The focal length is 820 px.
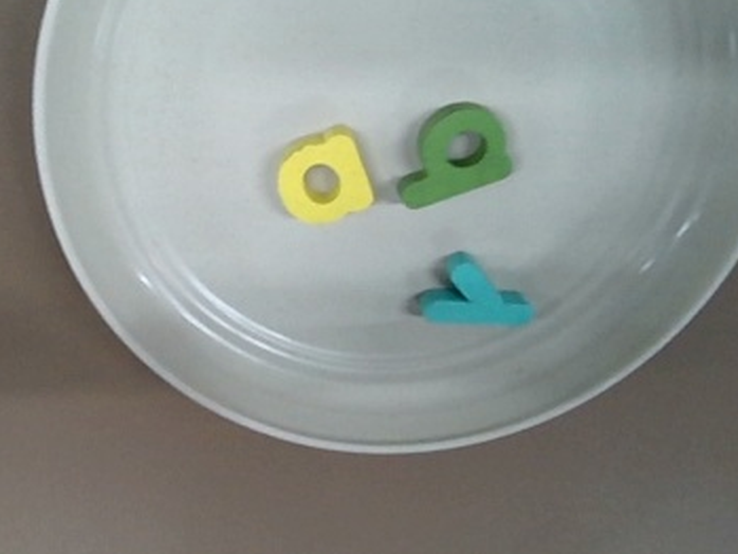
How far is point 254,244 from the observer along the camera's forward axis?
243mm

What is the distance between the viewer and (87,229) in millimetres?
218

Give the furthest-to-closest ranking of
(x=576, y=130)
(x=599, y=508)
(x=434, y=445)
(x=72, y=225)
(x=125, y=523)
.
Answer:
(x=599, y=508), (x=125, y=523), (x=434, y=445), (x=576, y=130), (x=72, y=225)

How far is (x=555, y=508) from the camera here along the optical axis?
31.2 cm

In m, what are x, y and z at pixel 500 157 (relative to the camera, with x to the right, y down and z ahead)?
(0.036, -0.034, 0.235)

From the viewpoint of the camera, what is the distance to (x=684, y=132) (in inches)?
9.33

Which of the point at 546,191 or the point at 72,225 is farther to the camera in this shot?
the point at 546,191

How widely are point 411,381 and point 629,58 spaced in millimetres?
115

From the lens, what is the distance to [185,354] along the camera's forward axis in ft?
0.792

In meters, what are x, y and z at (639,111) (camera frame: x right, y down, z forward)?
(0.075, -0.046, 0.237)

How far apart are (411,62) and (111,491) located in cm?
18.2

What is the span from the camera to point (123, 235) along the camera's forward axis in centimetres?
22.6

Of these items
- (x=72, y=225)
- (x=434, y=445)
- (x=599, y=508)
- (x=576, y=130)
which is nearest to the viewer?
(x=72, y=225)

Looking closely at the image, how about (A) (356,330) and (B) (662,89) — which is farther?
(A) (356,330)

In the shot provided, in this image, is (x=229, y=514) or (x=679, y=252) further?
(x=229, y=514)

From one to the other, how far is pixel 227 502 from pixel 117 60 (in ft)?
0.540

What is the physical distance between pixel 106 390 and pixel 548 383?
14.4 centimetres

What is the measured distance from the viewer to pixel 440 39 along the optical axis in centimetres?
22.3

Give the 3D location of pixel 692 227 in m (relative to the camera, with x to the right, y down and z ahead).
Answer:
(0.092, -0.014, 0.245)

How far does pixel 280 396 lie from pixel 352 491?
0.063 m

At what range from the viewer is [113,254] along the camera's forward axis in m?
0.224

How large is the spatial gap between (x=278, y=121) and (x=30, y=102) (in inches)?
2.74

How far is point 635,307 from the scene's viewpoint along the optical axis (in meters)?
0.256
